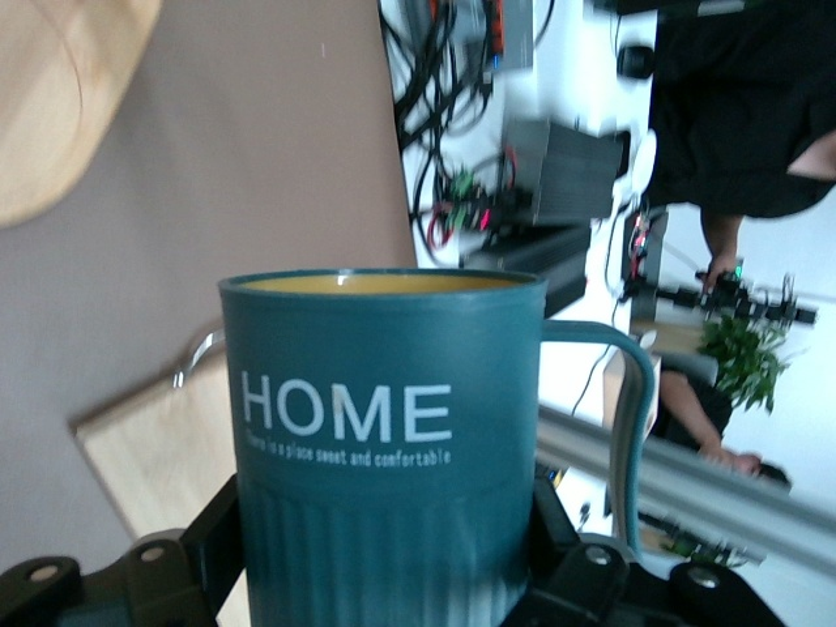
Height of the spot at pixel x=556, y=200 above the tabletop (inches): 1.8
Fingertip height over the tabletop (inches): 9.6
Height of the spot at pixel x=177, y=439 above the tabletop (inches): 0.6
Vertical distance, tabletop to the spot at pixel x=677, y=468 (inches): 11.1
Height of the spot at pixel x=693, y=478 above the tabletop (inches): 11.6
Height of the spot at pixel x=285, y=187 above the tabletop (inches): 0.0
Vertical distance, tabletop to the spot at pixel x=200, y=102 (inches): 0.0
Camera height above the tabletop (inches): 13.3
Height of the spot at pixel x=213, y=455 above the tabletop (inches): 0.6
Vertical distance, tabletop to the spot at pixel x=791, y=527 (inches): 13.9
